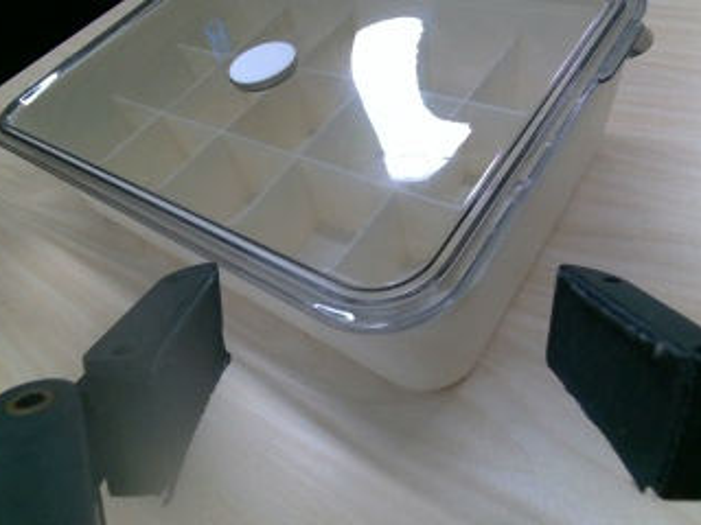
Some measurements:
From the viewpoint of this photo, point (29,206) is 14 inches away.
Along the camera's viewing axis, point (649,187) is 9 inches out.
Out of point (423,136) and point (404,55), closest to the camera is point (423,136).
Point (686,47) lies at roughly 12 inches from the camera.
Checking point (86,57) against point (242,143), the one with less depth is point (242,143).
The segment joining point (686,47) and point (29,206) has a length of 18 inches.
